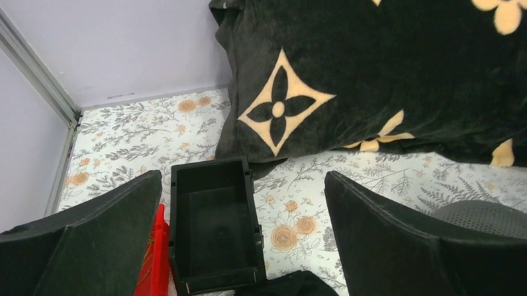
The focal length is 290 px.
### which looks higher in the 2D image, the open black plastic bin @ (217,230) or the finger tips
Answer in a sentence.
The finger tips are higher in the 2D image.

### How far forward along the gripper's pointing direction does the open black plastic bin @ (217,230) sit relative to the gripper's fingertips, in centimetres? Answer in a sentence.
The approach-axis offset between the TCP and the open black plastic bin @ (217,230) is 9.9 cm.

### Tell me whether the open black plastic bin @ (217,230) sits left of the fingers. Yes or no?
yes

